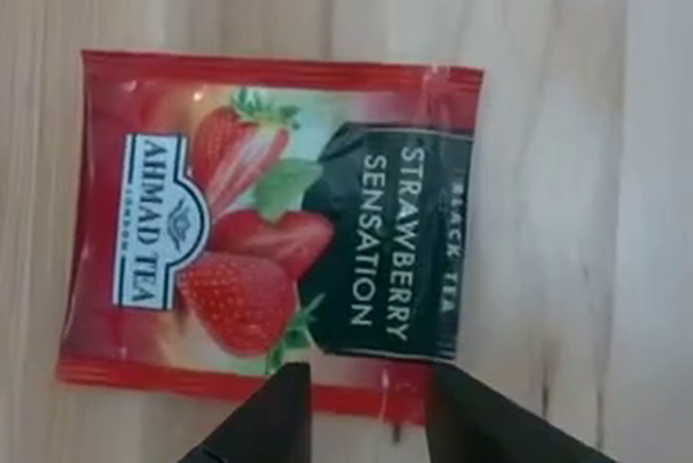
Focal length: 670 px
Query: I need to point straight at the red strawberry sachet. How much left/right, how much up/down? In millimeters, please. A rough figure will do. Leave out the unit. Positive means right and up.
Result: -17, 18
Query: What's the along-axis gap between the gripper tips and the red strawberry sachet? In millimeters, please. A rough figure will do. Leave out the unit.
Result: 24
